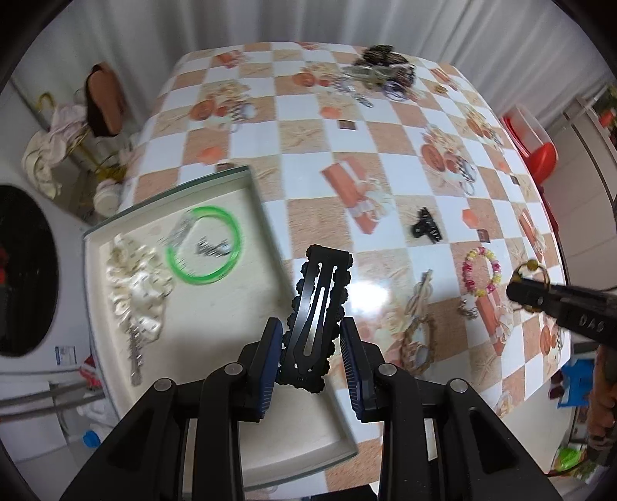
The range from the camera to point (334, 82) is 319 mm.
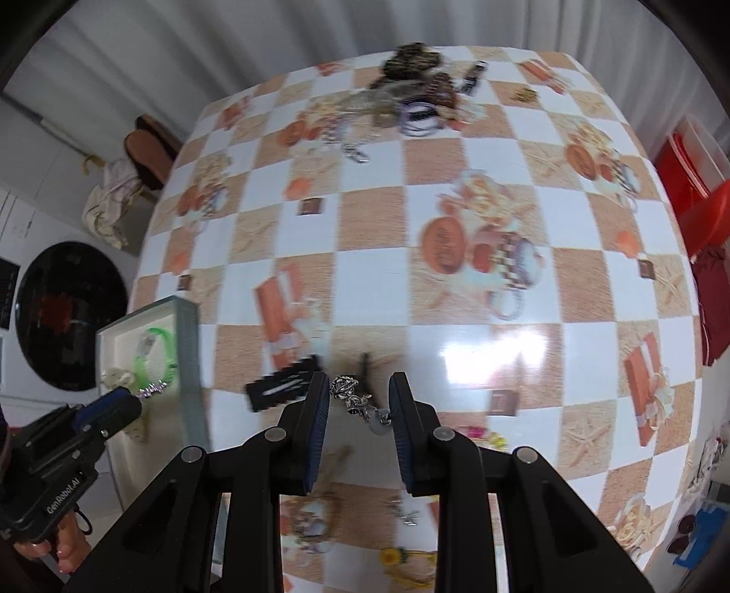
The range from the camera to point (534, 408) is 174 mm.
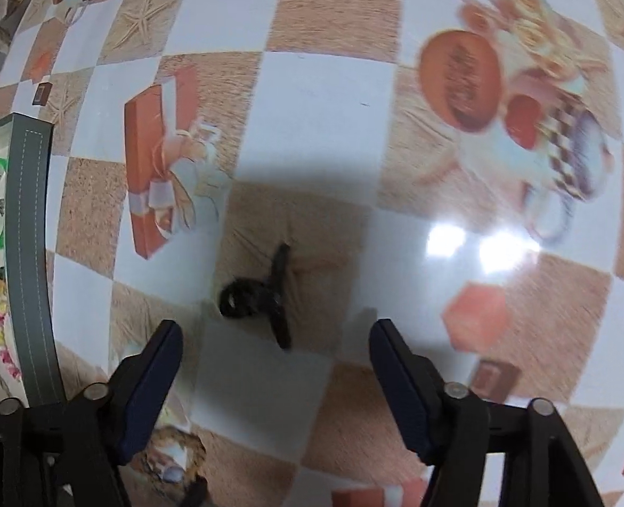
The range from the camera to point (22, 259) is 152 mm.
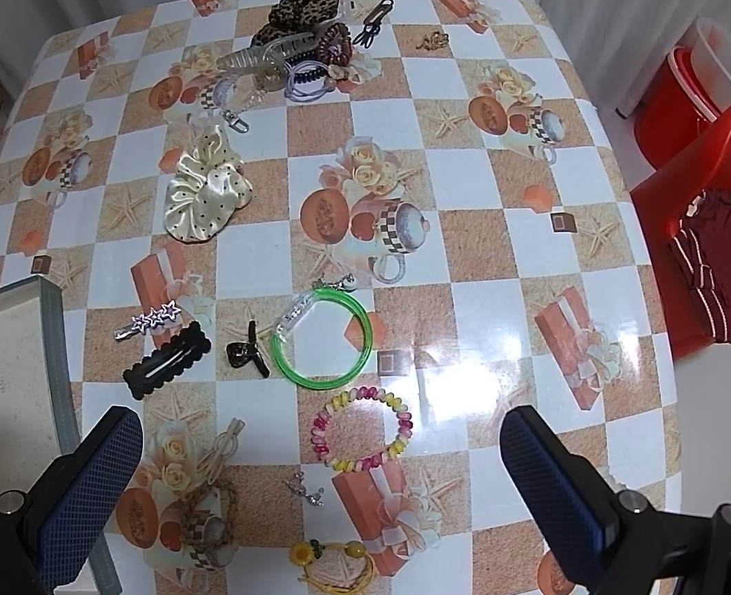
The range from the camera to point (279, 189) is 360 mm.
